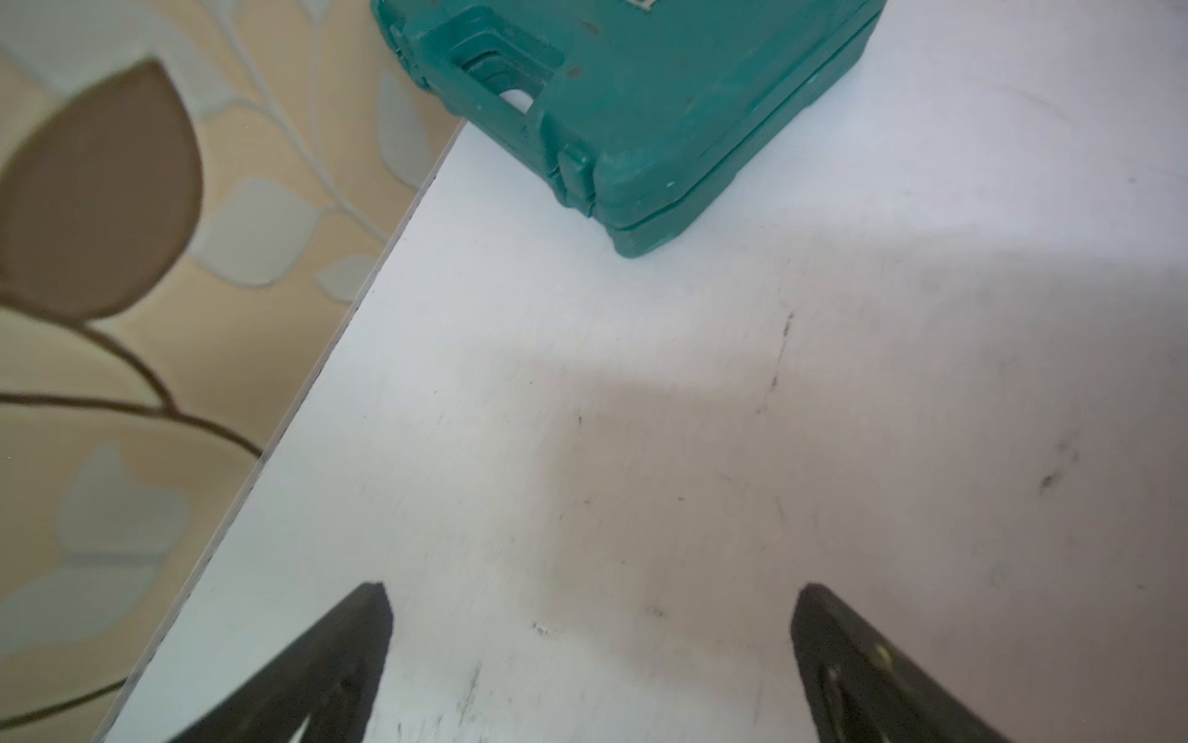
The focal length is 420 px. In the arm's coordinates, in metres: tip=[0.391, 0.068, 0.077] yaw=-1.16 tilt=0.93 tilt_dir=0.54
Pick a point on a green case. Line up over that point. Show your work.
Green case: at (643, 97)
Going straight down, the gripper lands at: (623, 597)
Offset right in the picture ≈ 0.022 m
Offset up in the picture ≈ 0.173 m
Picture right, in the arm's axes = (cos(yaw), sin(yaw)) = (cos(-1.16), sin(-1.16)) = (0.399, -0.917)
Picture up, in the arm's axes = (-sin(yaw), cos(yaw)) = (0.917, 0.399)
Move = offset right × picture right + offset up × picture up = 0.022 × (0.399, -0.917) + 0.173 × (0.917, 0.399) = (0.167, 0.049) m
Goal = tip + move = (0.391, 0.068) + (0.167, 0.049) = (0.558, 0.117) m
Length of the move = √(0.167² + 0.049²) = 0.174 m
Lined up before moving (within 0.02 m)? 0.174 ≥ 0.02, so no
